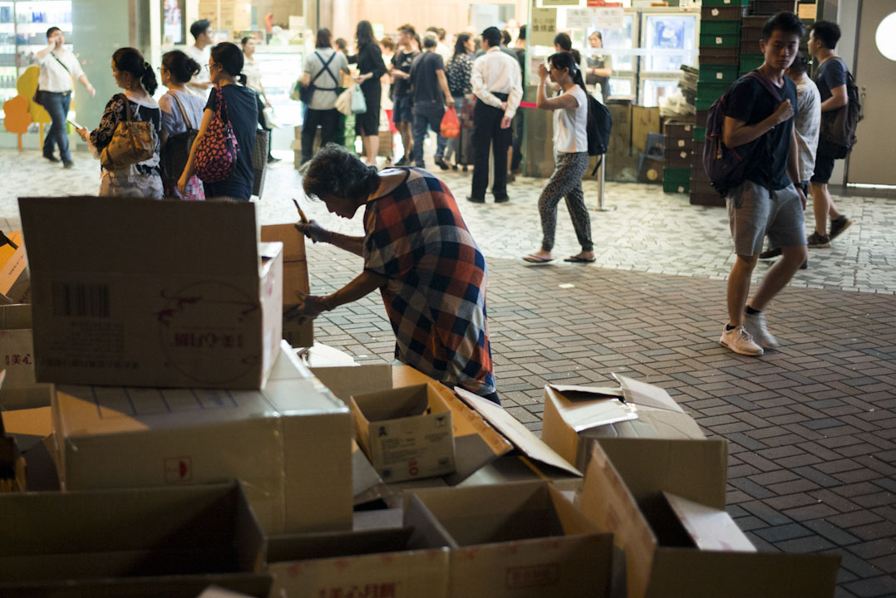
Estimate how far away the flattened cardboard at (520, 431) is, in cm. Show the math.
Edges: (454, 388), (582, 475)
Physical span ≈ 46.3 cm
Span in the image = √((582 - 454)² + (475 - 388)²) = 155 px
Focal length ≈ 990 px
Distance from the camera = focal length · physical span / span in the image = 990 · 46.3 / 155 = 295.7 cm
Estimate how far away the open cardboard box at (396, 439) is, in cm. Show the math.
Edges: (356, 439), (452, 423)
Physical span ≈ 27.5 cm
Span in the image = √((452 - 356)² + (439 - 423)²) = 97 px
Distance from the camera = focal length · physical span / span in the image = 990 · 27.5 / 97 = 280.7 cm
